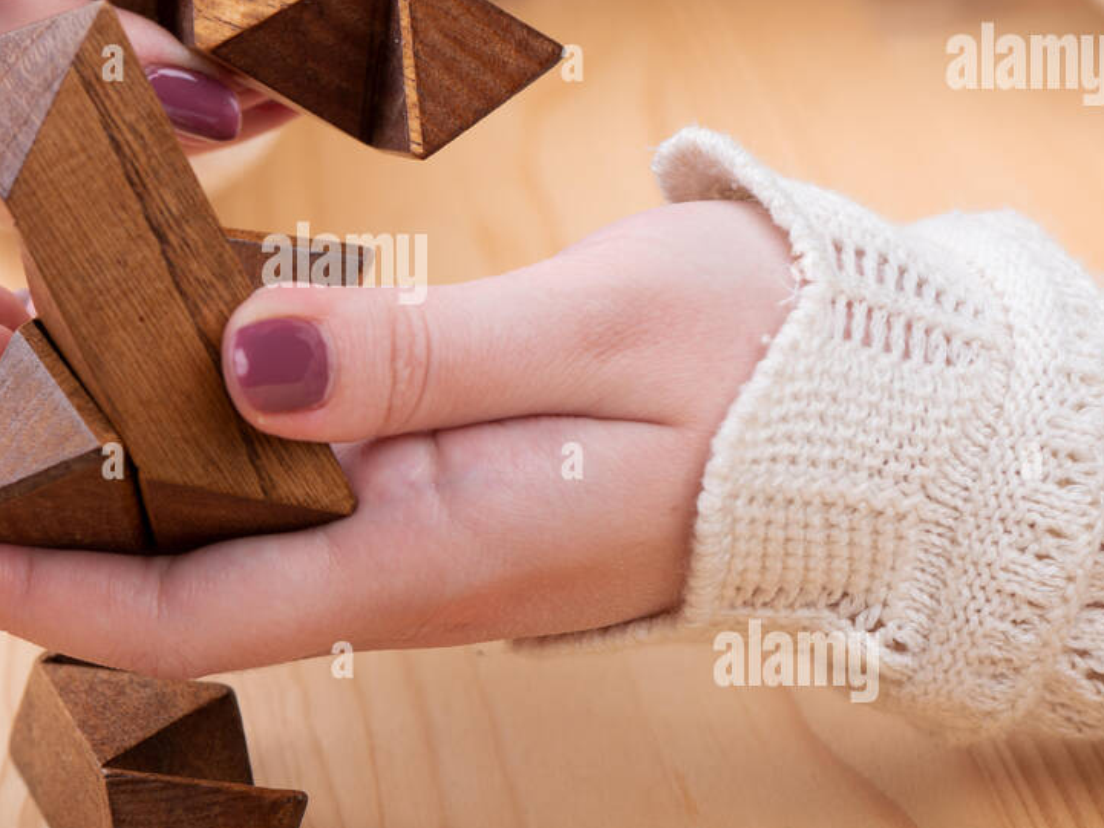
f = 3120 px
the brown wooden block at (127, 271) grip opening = 1.0 in
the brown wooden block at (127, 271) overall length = 3.0 in
